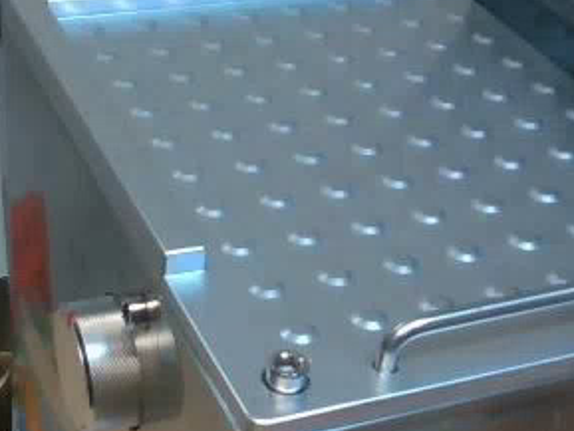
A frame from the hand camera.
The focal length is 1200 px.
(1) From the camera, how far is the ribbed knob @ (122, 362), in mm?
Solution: approx. 311 millimetres
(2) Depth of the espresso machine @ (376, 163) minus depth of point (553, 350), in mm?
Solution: approx. 66 millimetres
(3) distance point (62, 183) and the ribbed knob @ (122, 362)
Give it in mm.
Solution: approx. 75 millimetres
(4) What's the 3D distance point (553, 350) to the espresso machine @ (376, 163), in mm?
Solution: approx. 87 millimetres
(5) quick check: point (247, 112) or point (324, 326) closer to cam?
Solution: point (324, 326)
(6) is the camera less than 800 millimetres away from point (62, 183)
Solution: yes
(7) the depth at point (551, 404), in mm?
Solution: approx. 273 millimetres
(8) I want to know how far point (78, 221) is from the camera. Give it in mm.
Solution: approx. 350 millimetres
